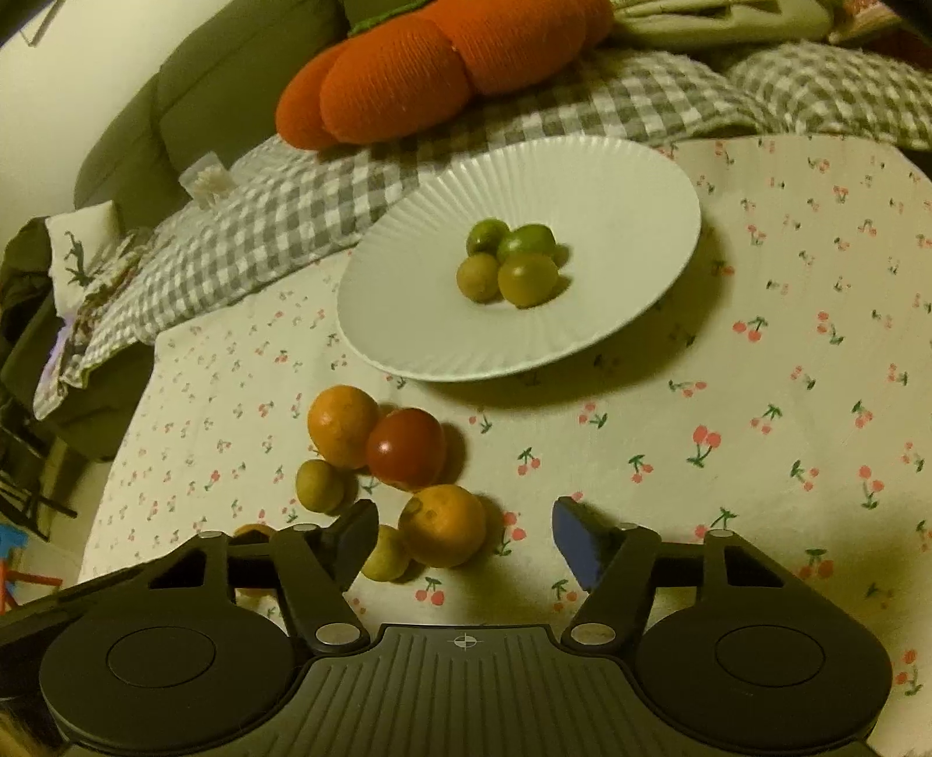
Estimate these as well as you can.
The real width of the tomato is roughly thirty-six millimetres.
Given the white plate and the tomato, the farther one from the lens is the white plate.
